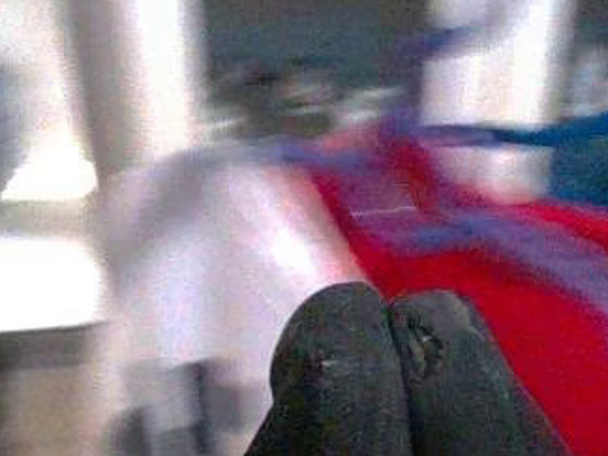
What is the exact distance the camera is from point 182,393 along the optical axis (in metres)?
0.351

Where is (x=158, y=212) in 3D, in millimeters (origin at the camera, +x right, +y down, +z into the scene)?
(-59, -6, 319)

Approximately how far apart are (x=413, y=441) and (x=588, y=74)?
0.929 m

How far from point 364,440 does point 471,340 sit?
1.8 centimetres

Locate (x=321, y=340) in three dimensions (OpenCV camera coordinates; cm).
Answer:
(0.2, 1.2, 7.8)

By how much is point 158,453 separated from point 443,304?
32.1 cm

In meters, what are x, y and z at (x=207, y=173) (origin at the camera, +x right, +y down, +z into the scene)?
(-0.035, -0.020, 0.290)

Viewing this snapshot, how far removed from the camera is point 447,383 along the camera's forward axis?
71 mm

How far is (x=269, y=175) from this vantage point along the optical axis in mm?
278

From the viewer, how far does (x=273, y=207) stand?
274 millimetres

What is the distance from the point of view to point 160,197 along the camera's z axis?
1.037 feet

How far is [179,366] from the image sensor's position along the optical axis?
34.6 centimetres

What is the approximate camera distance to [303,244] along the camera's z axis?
0.268 meters

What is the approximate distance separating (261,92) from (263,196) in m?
0.619

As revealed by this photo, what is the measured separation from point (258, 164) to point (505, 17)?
1.963 ft

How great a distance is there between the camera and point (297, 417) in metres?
0.069

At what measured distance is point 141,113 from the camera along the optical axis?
2.665 ft
